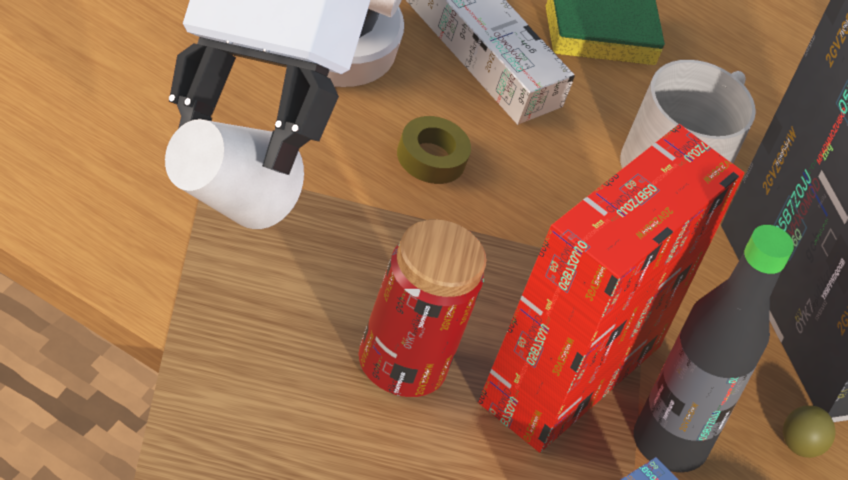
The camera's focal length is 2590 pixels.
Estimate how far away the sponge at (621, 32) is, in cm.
226.6
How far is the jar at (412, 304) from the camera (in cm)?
186.6
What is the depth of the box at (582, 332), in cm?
191.3
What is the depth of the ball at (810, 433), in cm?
194.2
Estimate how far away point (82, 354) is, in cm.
292.1
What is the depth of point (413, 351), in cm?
188.1
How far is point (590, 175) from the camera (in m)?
2.13
